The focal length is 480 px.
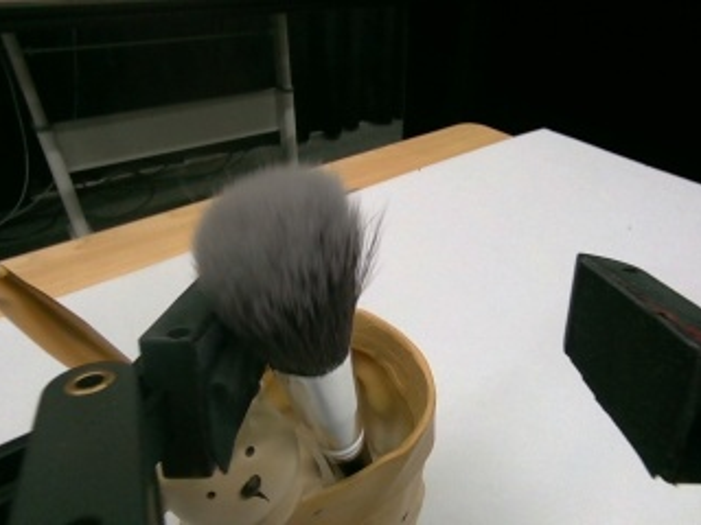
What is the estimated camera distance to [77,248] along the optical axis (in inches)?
14.47

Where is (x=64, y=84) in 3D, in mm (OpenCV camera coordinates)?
(-799, -500, 1363)

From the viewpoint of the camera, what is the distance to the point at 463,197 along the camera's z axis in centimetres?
39.4

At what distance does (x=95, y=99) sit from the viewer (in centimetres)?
142.0

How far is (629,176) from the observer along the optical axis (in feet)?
1.41

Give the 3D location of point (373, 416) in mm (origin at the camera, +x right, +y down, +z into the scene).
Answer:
(8, 55, 169)

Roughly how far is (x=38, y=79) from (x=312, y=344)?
5.216ft

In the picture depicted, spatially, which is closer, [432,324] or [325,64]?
[432,324]

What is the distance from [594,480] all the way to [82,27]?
102.5 centimetres

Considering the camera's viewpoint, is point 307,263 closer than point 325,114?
Yes

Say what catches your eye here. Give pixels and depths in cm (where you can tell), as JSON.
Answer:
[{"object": "brush", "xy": [285, 272]}, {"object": "pale wooden stick", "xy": [7, 296], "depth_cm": 6.8}]

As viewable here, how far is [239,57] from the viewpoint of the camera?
1.58 metres

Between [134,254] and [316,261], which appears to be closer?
[316,261]

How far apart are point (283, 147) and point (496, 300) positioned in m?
1.58

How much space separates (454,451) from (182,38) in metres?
1.57

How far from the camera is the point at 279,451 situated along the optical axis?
96 millimetres

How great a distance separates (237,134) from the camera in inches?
67.04

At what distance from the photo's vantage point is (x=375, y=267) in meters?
0.31
